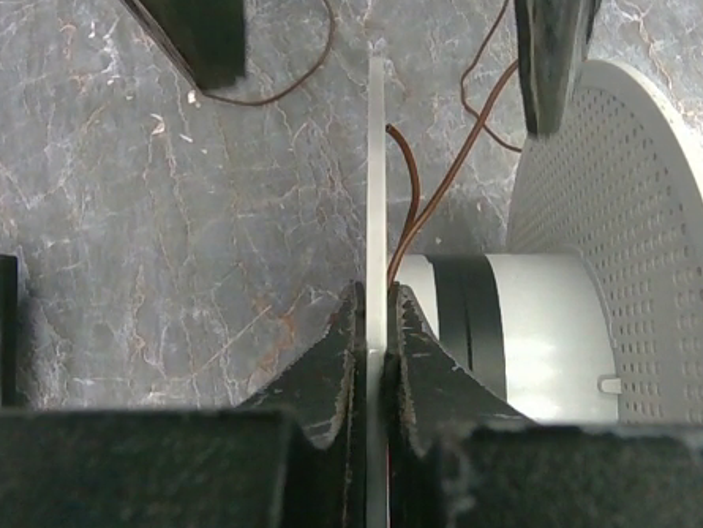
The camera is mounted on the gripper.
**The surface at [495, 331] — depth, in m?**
about 0.163 meters

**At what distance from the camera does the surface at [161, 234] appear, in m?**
about 0.340 meters

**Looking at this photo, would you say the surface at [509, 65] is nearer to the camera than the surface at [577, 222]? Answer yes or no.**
no

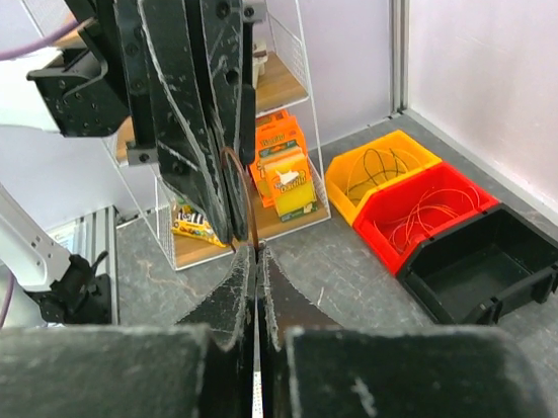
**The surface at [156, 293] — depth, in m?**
about 0.684 meters

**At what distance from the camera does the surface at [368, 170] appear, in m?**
about 0.755 meters

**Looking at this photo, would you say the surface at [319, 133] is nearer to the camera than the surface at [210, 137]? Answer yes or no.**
no

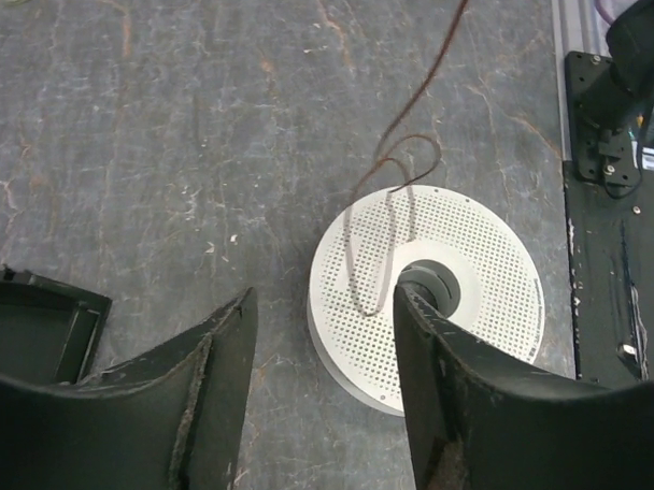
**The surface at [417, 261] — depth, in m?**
about 0.365 meters

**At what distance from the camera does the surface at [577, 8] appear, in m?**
about 0.600 meters

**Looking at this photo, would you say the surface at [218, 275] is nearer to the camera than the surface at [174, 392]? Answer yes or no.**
no

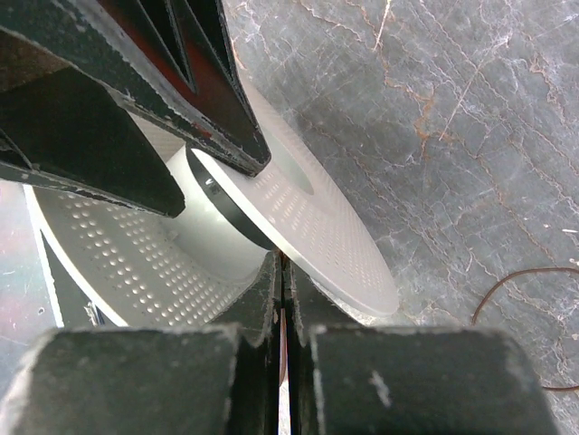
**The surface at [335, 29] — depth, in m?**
about 0.291 meters

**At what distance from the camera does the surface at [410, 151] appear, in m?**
about 0.268 meters

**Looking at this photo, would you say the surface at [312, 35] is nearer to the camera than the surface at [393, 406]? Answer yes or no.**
no

